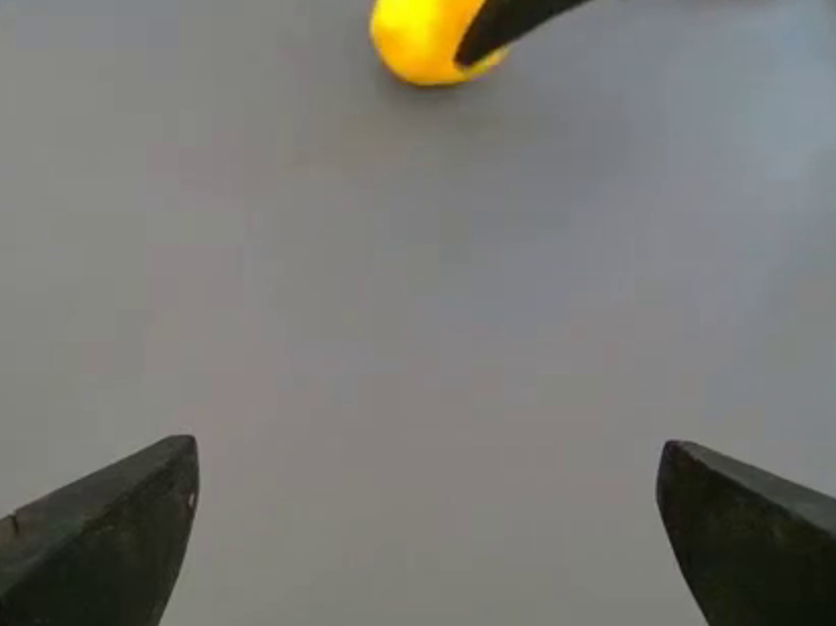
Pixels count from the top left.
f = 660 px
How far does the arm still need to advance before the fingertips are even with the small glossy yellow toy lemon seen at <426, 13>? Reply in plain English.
The forward distance from the fingertips along the tool axis to the small glossy yellow toy lemon seen at <426, 13> is 279 millimeters.
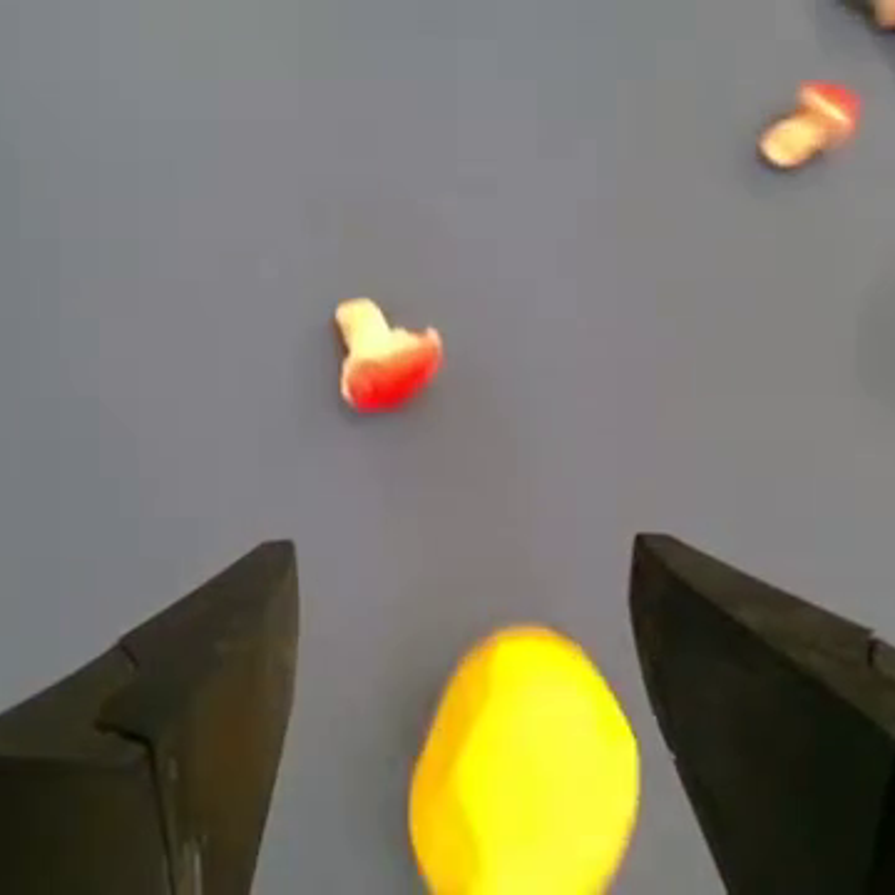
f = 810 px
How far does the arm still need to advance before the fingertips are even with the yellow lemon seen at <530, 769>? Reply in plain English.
The forward distance from the fingertips along the tool axis to the yellow lemon seen at <530, 769> is 45 millimeters.
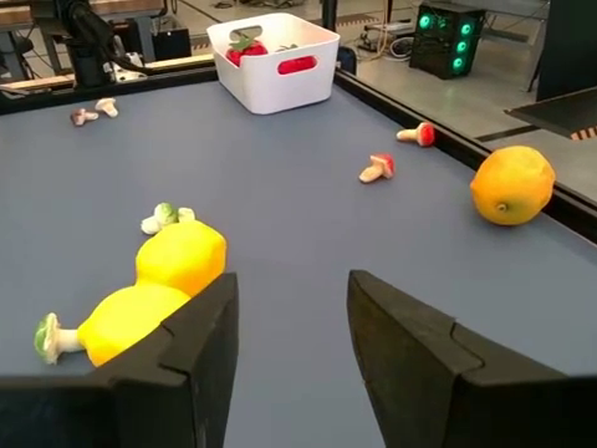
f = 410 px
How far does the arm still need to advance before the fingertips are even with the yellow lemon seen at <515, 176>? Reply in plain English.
The forward distance from the fingertips along the tool axis to the yellow lemon seen at <515, 176> is 201 millimeters.
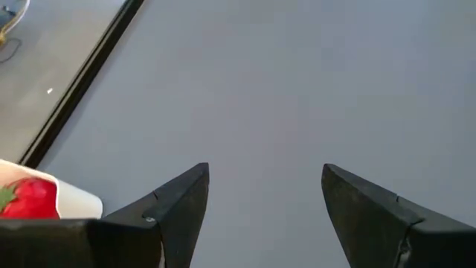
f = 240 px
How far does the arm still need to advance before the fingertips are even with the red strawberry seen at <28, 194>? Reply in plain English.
The forward distance from the fingertips along the tool axis to the red strawberry seen at <28, 194> is 130 millimeters.
